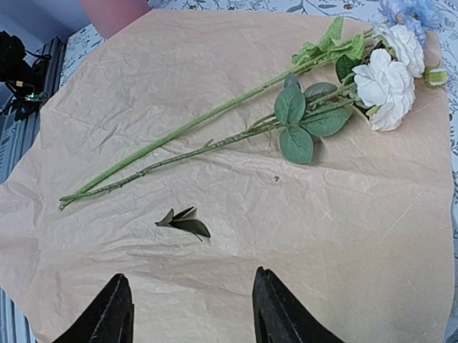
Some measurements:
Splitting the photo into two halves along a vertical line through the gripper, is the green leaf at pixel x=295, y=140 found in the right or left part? right
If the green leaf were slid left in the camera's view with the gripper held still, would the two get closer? yes
